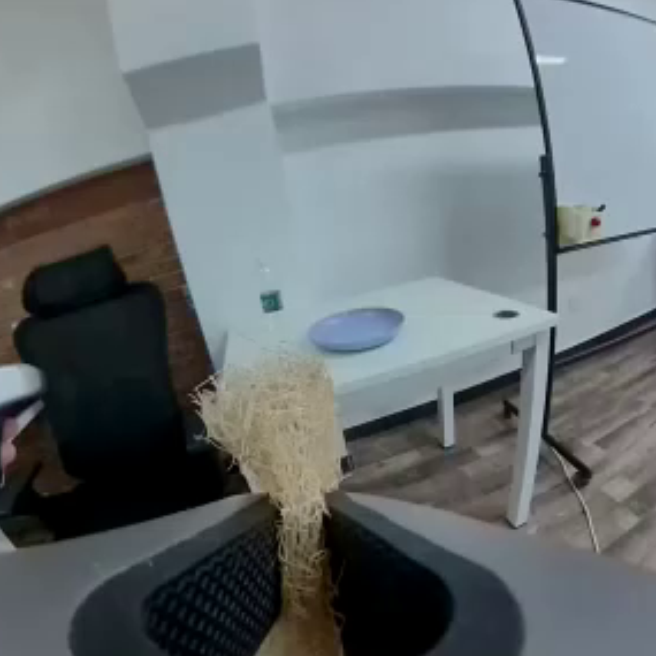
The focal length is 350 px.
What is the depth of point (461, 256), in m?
1.506
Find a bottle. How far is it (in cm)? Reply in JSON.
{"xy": [270, 291], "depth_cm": 100.8}
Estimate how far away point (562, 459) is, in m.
1.112
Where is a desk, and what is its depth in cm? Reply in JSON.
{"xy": [482, 334], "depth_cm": 70.6}
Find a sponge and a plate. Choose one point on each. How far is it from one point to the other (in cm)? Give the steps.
Sponge: at (279, 417), depth ≈ 9.5 cm
Plate: at (353, 330), depth ≈ 92.5 cm
Difference in the image plane ≈ 13.5 cm
Depth difference = 92.5 - 9.5 = 83.0 cm
Straight-line distance = √(difference in the image plane² + depth difference²) = √(13.5² + 83.0²) = 84.1 cm
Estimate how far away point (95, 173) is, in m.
1.067
